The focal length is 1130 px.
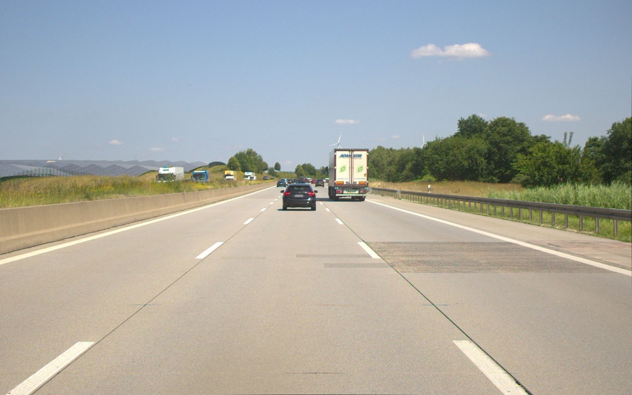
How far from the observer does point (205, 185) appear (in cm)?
7065

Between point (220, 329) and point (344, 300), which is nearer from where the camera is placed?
point (220, 329)

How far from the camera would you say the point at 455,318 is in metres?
12.7

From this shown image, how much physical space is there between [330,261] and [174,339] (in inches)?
413

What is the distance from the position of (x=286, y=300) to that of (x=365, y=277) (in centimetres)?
348

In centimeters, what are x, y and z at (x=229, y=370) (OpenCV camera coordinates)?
(-68, 141, 906)

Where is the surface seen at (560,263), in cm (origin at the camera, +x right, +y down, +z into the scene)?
(464, 131, 2128)

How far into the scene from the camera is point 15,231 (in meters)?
24.0

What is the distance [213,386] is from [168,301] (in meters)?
6.00

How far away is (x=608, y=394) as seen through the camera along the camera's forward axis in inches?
318

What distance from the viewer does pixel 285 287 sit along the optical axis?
53.0ft

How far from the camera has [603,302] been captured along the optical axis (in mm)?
14510

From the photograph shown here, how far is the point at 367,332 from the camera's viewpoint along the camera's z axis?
11437 mm

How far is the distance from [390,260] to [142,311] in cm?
928

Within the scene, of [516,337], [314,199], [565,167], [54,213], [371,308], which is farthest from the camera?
[565,167]

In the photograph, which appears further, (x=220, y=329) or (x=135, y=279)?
(x=135, y=279)

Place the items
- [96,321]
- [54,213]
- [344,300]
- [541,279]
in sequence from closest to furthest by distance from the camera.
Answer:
[96,321] < [344,300] < [541,279] < [54,213]

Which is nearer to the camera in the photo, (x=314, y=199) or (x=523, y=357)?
(x=523, y=357)

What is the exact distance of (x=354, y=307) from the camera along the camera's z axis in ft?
45.2

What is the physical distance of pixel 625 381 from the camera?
873 cm

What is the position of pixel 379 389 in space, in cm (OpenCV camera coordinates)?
(48, 143, 825)

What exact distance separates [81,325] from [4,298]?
3059 millimetres

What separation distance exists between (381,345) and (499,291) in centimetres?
553
